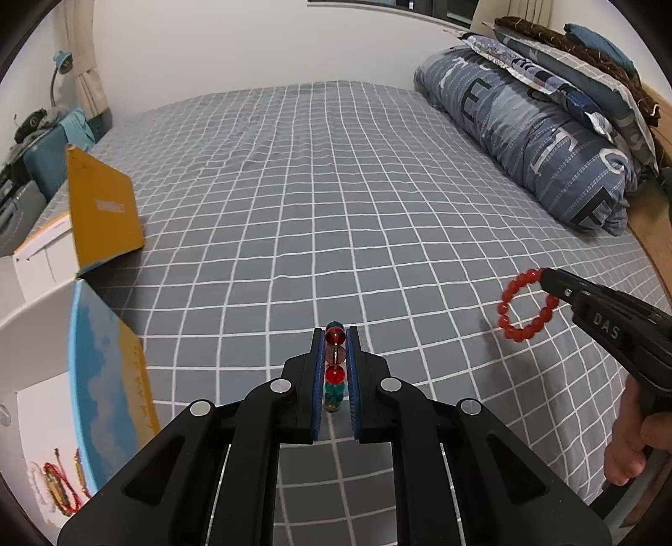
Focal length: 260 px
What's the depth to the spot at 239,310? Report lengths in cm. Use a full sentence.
From the lens, the spot at 239,310 is about 26.2 centimeters away.
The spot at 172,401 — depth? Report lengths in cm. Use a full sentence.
The spot at 172,401 has a depth from the camera of 19.1 centimeters.
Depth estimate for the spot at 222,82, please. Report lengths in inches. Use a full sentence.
The spot at 222,82 is at a depth of 29.9 inches.
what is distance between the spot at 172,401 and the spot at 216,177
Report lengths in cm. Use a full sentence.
The straight-line distance between the spot at 172,401 and the spot at 216,177 is 42.9 centimeters.
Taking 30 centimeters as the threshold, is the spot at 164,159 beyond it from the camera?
Yes.
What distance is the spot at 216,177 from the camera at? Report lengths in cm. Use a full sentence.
In this image, the depth of the spot at 216,177 is roughly 46.2 centimeters.
